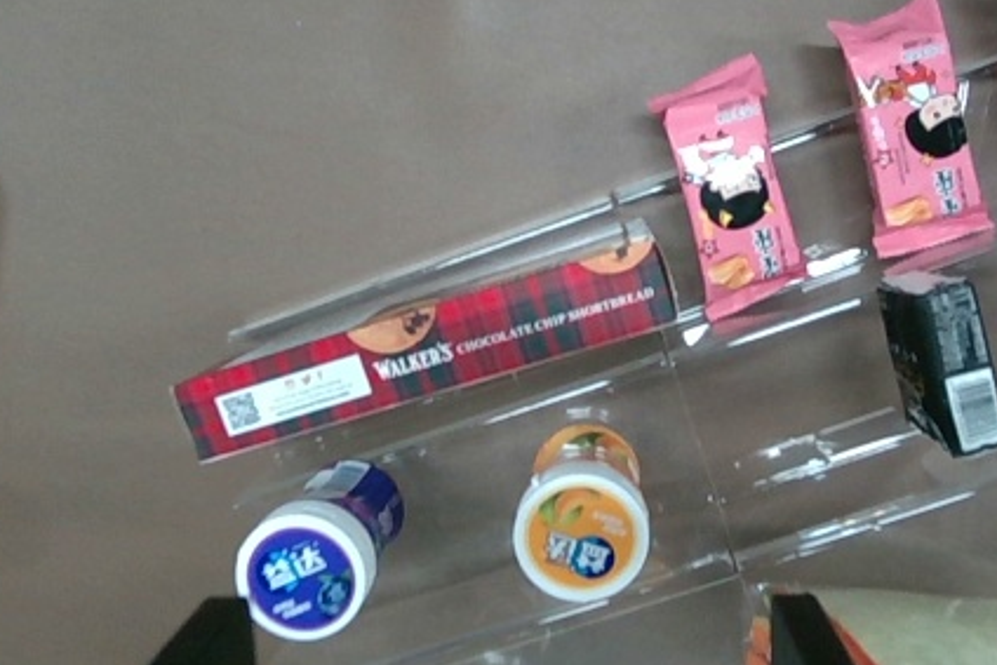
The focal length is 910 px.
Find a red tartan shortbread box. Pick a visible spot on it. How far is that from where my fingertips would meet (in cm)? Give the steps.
Where the fingertips would meet: at (520, 606), depth ≈ 15.5 cm
Red tartan shortbread box: at (450, 341), depth ≈ 41.4 cm
Ahead = object depth − fingertip depth = 41.4 − 15.5 = 25.9 cm
Right of the fingertips ≈ -4.8 cm
Down from the fingertips ≈ -3.2 cm
Distance = √(ahead² + right² + down²) = √(25.9² + (-4.8)² + (-3.2)²) = 26.5 cm
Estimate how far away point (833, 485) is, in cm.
52.8
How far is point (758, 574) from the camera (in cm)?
53.4
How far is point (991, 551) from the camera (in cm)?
52.9
